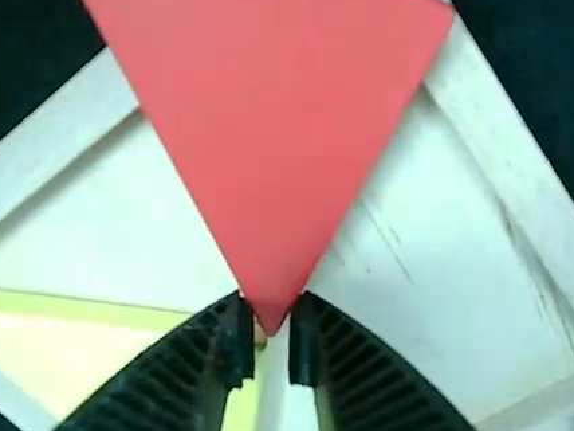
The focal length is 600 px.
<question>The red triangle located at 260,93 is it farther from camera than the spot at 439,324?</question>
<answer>Nope.</answer>
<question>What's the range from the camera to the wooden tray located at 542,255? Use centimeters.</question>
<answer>Around 11.7 centimeters.</answer>
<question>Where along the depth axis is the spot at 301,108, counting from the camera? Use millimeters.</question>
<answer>Around 106 millimeters.</answer>
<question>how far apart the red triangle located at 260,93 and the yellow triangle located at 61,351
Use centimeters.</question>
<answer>Around 7.3 centimeters.</answer>
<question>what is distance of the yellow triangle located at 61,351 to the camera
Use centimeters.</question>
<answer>Around 13.3 centimeters.</answer>
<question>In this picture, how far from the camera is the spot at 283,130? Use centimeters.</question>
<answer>Around 10.8 centimeters.</answer>
